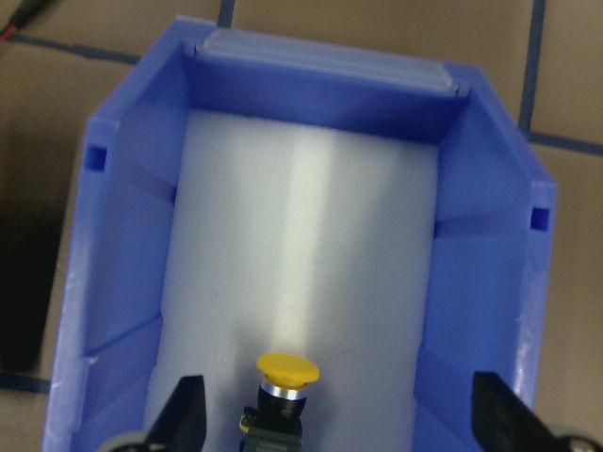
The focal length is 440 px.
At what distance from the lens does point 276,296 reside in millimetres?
297

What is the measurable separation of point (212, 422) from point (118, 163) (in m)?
0.188

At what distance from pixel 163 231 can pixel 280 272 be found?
8.1 cm

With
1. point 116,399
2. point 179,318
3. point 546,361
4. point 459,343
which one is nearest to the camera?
point 116,399

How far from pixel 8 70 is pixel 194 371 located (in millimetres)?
257

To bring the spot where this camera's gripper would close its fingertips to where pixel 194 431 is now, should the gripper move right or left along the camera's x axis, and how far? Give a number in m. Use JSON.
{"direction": "left", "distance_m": 0.045}

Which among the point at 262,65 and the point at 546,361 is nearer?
the point at 262,65

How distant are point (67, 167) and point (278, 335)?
194 mm

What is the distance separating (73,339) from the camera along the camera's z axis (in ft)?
0.582

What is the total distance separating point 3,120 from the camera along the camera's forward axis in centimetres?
31.6

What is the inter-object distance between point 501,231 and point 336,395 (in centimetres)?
15.5

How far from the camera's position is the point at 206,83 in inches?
10.82

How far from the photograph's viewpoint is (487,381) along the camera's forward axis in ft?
0.444

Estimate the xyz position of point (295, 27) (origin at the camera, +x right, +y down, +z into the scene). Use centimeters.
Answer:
(-0.6, -15.1, 33.3)

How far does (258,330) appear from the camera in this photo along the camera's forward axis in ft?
0.966

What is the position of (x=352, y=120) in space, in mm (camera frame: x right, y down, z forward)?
(33, -71, 295)

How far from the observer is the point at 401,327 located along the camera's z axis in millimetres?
299

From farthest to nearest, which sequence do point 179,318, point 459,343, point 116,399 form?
point 179,318
point 459,343
point 116,399

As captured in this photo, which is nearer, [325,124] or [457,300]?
[457,300]

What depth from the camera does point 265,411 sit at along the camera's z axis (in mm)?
261

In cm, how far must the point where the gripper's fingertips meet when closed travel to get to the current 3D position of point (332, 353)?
13.9

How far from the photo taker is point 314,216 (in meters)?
0.301

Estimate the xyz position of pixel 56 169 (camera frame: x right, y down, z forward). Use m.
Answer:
(-0.179, -0.041, 0.316)

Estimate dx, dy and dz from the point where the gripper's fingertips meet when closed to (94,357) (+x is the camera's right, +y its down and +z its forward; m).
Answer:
(-0.101, -0.001, 0.027)

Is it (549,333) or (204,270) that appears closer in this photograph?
(204,270)

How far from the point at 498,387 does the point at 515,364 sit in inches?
2.88

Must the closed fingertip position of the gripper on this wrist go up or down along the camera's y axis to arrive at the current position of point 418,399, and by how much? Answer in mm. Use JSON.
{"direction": "down", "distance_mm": 57}
